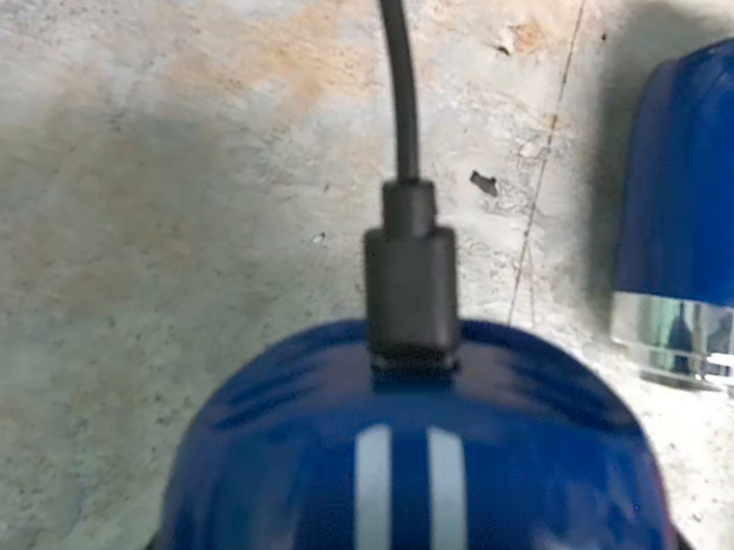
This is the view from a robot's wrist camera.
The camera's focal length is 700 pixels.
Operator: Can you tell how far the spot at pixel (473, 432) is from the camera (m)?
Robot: The depth is 0.07 meters.
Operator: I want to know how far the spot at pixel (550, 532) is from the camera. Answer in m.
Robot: The spot at pixel (550, 532) sits about 0.07 meters away.
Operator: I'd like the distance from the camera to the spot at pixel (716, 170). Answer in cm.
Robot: 13 centimeters from the camera.
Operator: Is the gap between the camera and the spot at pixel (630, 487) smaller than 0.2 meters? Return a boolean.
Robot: true
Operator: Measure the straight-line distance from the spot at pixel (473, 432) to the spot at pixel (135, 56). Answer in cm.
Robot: My estimate is 9 centimeters.
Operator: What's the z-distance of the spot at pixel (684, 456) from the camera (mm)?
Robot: 162 millimeters or so.
